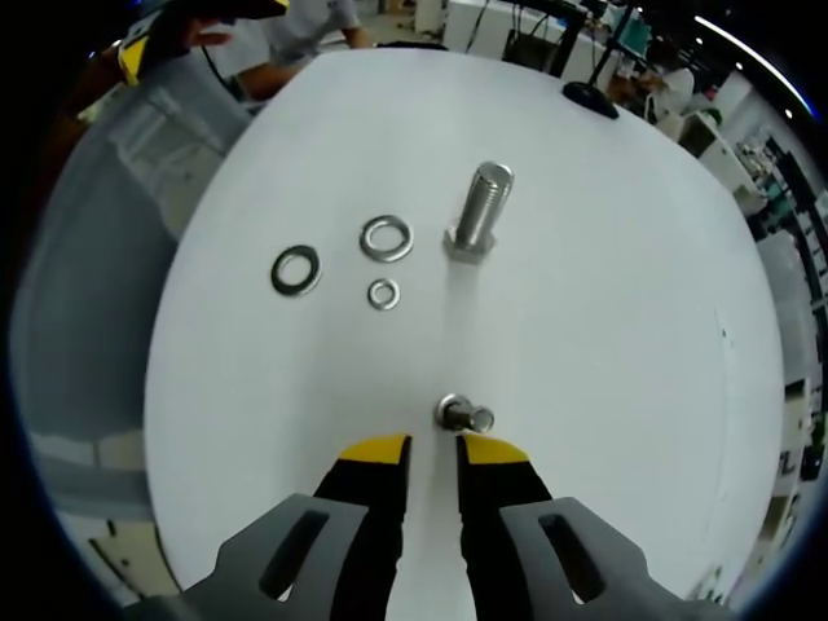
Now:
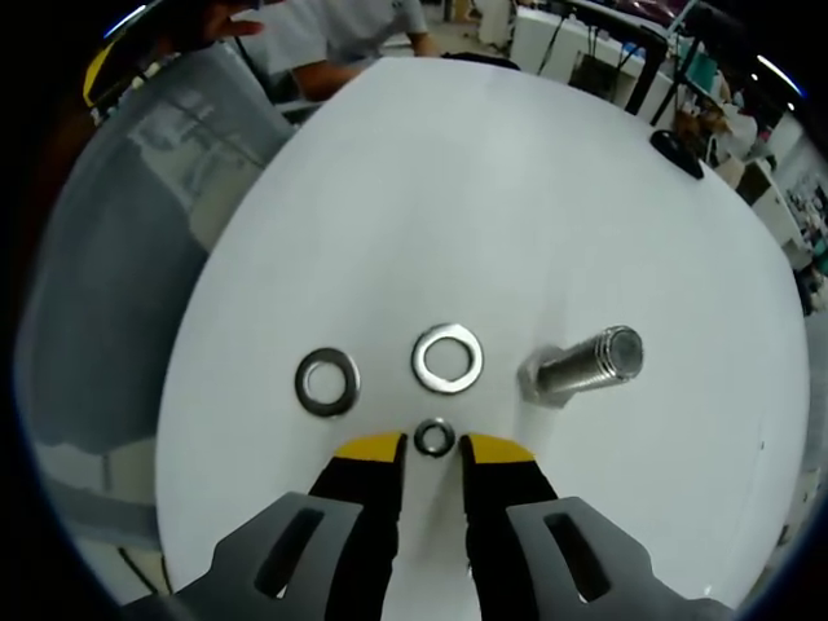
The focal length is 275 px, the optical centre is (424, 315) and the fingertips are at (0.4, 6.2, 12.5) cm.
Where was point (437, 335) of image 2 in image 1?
[379, 224]
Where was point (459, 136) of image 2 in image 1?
[390, 106]
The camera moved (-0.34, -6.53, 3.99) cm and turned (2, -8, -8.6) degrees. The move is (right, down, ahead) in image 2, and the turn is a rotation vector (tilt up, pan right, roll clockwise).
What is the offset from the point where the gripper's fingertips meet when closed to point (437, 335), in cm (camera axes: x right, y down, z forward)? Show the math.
Match in image 1: (379, 224)
Lens distortion: too large to triangulate
Depth by eye ~ 13.5 cm
Right of the camera = (x - centre x) * depth / focal length = (437 - 424) * 13.5 / 275 = 0.6 cm
Down from the camera = (y - centre y) * depth / focal length = (335 - 315) * 13.5 / 275 = 1.0 cm
Offset = (right, down, depth) - fingertips = (0.6, 1.0, 13.5) - (0.4, 6.2, 12.5) = (0.2, -5.2, 1.0) cm
Is that point where the fingertips would close? no
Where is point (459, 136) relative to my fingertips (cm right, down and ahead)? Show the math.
Match in image 1: (390, 106)
Lens distortion: too large to triangulate
Depth by eye ~ 19.2 cm
Right of the camera ~ 3.0 cm
Down from the camera ~ -14.9 cm
Offset = (right, down, depth) - fingertips = (3.0, -14.9, 19.2) - (0.4, 6.2, 12.5) = (2.6, -21.1, 6.7) cm
Is that point where the fingertips would close? no
